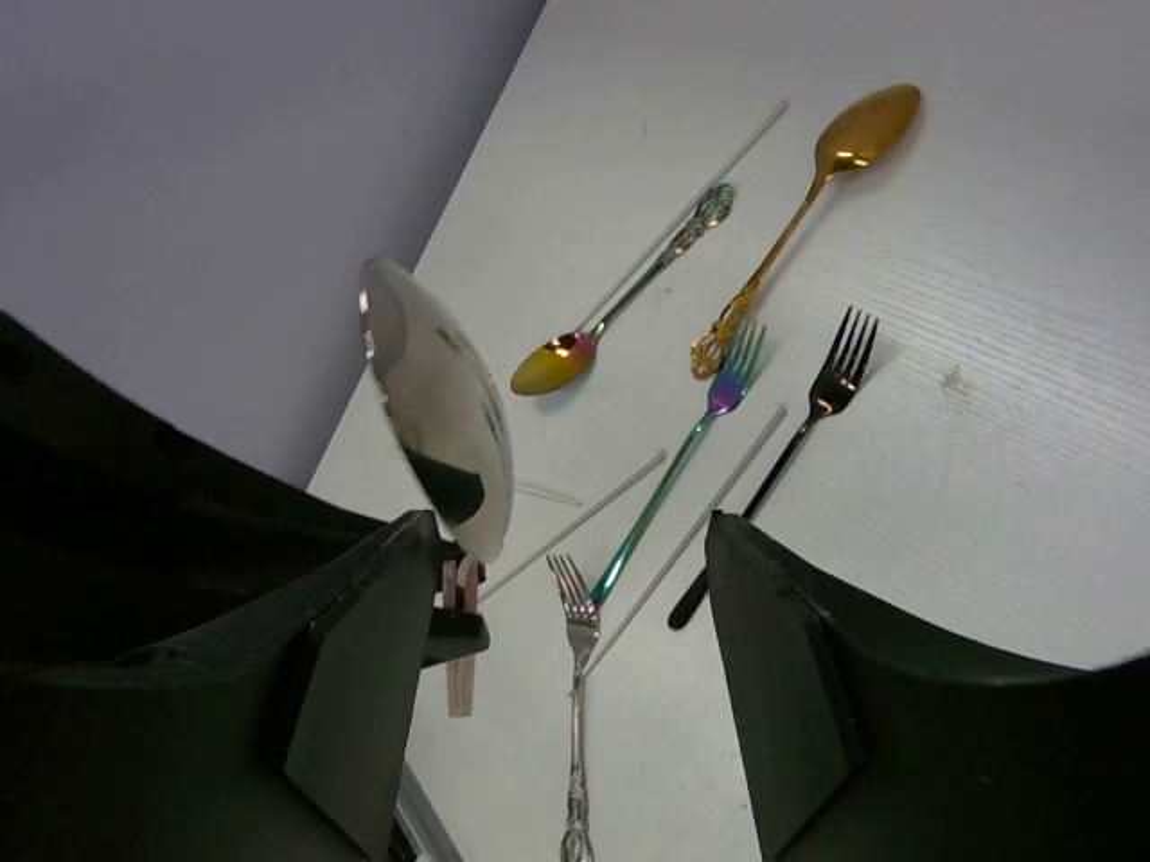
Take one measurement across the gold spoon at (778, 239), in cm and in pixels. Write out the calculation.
Actual size ≈ 19.0 cm
Edge pixels: (691, 351), (901, 84)
Size in pixels = √((901 − 691)² + (351 − 84)²) = 340 px
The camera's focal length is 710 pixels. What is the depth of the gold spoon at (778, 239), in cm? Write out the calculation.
Distance = focal length × actual size ÷ size in pixels = 710 × 19.0 ÷ 340 = 39.7 cm
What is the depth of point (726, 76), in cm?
48.3
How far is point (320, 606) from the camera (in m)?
0.09
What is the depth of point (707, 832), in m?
0.39
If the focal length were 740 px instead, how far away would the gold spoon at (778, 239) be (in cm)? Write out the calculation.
Distance = focal length × actual size ÷ size in pixels = 740 × 19.0 ÷ 340 = 41.4 cm
